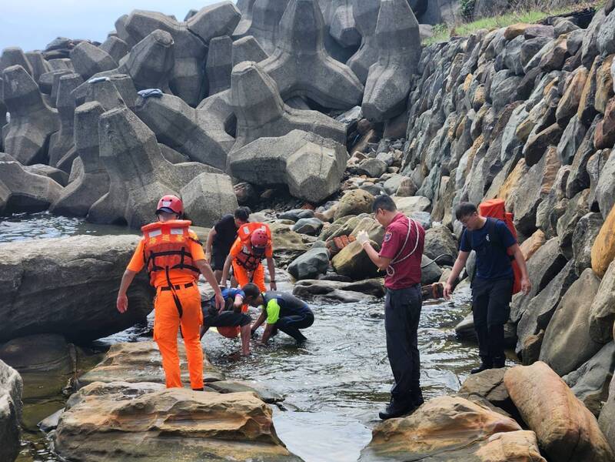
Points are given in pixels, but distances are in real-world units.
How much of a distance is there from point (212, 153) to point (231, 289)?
17065 millimetres

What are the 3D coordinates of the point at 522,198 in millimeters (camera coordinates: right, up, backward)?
(2730, 415, -9773)

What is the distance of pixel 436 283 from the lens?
10.1m

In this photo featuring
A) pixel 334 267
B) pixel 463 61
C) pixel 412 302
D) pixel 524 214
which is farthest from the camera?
pixel 463 61

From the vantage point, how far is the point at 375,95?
2323 centimetres

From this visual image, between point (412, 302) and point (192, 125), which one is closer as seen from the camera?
point (412, 302)

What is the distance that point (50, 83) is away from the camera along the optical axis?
3450cm

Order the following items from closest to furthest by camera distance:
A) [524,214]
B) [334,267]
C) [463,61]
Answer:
[524,214] → [334,267] → [463,61]

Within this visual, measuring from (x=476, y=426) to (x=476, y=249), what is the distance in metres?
2.60

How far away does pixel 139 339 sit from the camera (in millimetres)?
10422

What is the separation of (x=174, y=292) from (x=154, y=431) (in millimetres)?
1648

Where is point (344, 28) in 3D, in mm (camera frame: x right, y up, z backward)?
(1514, 8368, -31891)

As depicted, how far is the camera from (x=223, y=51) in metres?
30.8

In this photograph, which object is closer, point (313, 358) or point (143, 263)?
point (143, 263)

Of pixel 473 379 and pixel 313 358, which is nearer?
pixel 473 379

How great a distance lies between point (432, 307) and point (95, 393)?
5725 millimetres

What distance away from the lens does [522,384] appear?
5.96 metres

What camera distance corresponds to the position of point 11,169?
2505cm

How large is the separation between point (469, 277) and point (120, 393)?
20.5ft

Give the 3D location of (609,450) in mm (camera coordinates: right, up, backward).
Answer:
(2008, -1460, -5117)

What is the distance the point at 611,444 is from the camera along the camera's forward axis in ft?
17.1

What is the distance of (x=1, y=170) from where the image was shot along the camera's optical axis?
2481cm

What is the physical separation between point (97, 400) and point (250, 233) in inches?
158
